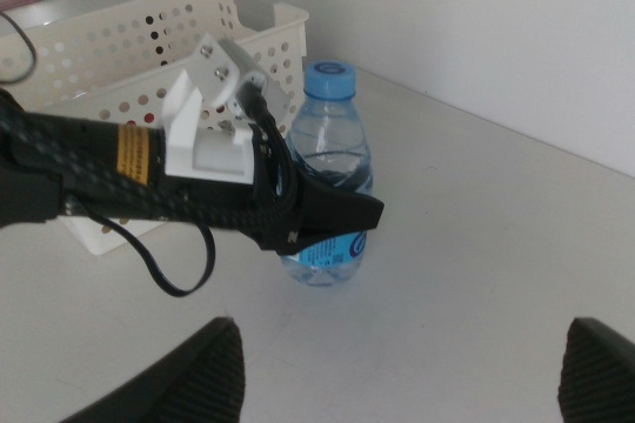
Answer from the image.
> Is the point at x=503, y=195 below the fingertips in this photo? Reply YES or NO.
NO.
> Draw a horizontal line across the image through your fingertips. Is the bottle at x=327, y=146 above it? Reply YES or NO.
YES.
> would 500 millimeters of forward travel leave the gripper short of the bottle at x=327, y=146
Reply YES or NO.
NO
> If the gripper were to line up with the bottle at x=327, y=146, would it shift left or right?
Pretty sure it's left.
